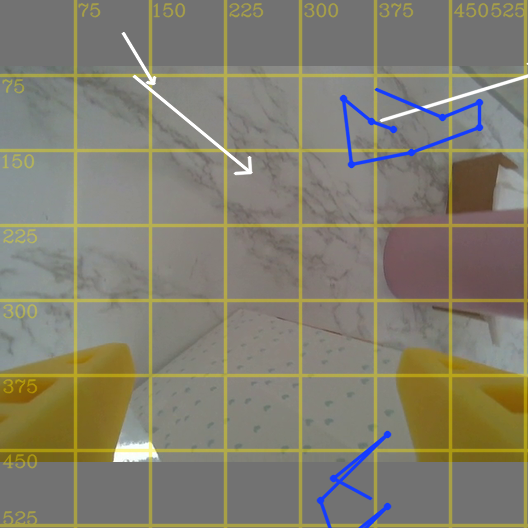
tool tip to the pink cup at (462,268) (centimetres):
28.1
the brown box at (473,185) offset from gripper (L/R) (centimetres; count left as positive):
-26.3
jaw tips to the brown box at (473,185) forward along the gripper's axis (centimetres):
34.0
